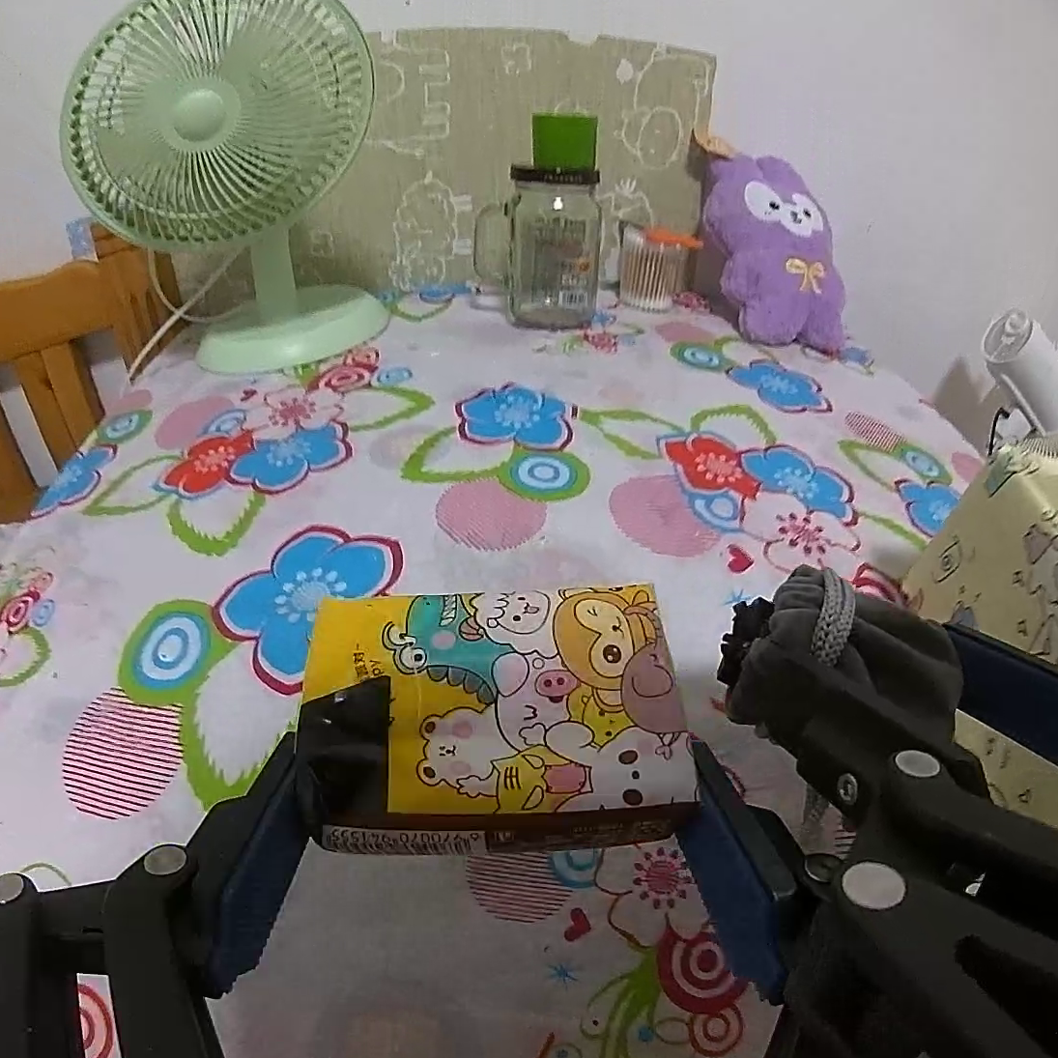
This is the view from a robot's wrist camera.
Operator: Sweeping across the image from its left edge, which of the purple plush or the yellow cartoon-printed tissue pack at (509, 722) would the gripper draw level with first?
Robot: the yellow cartoon-printed tissue pack
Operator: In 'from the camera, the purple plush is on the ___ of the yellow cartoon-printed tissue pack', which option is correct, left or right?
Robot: right
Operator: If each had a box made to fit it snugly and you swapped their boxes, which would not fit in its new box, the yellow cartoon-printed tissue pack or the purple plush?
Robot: the purple plush
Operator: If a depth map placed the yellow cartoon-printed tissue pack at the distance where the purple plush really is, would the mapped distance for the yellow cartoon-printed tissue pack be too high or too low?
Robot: too high
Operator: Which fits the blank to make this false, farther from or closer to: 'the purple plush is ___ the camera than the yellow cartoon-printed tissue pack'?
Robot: closer to
